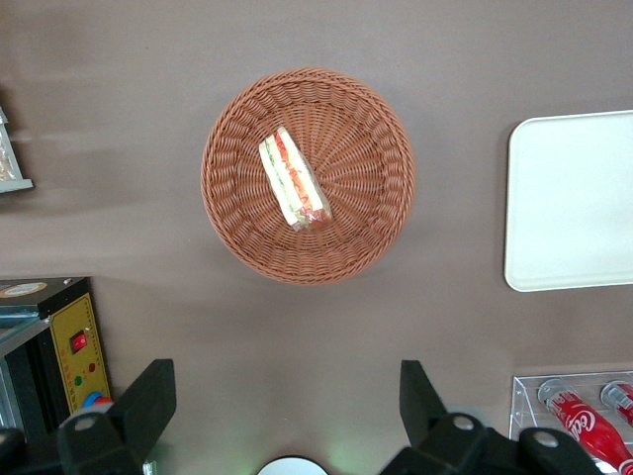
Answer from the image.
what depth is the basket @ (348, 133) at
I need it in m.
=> approx. 0.545 metres
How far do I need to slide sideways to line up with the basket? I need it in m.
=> right by 0.056 metres
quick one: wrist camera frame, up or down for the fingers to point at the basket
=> up
